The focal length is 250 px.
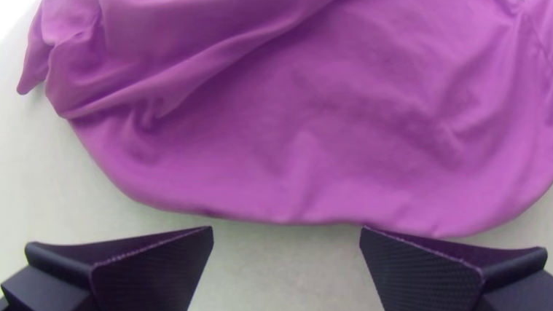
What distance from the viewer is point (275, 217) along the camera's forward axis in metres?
0.12

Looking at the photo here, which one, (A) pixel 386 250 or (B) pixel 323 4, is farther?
(B) pixel 323 4

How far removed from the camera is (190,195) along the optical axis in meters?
0.12

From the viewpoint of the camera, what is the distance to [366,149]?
13.0 cm

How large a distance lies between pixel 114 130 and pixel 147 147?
0.03 metres

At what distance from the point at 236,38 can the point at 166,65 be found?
1.66 inches

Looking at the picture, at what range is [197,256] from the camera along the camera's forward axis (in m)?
0.09

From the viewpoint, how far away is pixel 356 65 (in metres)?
0.14

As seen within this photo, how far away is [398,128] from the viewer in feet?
0.43

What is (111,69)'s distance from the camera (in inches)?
4.86

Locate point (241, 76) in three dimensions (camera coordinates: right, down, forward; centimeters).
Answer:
(-1.9, -4.3, 13.3)

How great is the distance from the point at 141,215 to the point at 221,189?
57 mm

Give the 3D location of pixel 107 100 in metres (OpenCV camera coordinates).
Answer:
(-0.099, -0.034, 0.121)

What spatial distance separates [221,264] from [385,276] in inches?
3.36

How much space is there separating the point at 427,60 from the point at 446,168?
73 mm

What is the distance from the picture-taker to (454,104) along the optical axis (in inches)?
5.20

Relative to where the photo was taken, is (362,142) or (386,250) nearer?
(386,250)

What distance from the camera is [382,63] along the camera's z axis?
137 mm

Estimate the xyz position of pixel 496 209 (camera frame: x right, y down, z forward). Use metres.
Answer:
(0.128, 0.029, 0.102)

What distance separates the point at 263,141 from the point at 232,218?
0.134 ft

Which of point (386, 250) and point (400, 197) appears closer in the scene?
point (386, 250)
